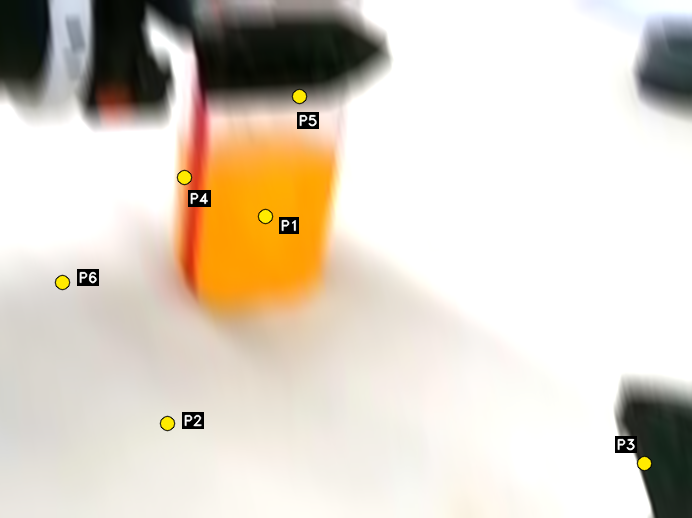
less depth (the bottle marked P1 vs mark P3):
mark P3
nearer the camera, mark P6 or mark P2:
mark P2
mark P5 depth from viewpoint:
31.6 cm
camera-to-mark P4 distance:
33.7 cm
